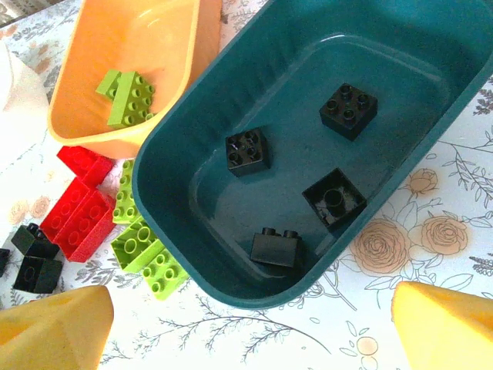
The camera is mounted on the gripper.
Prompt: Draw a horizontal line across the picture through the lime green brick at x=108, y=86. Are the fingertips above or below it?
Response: Below.

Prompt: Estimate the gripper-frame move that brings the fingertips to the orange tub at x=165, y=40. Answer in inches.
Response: 4.0 in left, 3.0 in up and 13.4 in forward.

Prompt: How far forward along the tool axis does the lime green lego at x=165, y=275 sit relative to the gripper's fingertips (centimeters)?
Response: 12.2 cm.

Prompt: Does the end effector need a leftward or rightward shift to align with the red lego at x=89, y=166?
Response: Left.

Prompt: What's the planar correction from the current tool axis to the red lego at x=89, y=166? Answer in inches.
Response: 6.5 in left and 1.7 in down.

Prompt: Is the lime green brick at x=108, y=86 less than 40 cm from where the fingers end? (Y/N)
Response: Y.

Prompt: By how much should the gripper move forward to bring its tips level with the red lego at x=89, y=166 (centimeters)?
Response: 22.3 cm.

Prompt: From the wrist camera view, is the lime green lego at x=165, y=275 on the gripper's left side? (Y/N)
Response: Y.

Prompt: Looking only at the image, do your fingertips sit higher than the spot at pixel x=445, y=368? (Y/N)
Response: Y.

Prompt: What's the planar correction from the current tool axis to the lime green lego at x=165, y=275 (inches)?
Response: 2.7 in left and 3.9 in down.

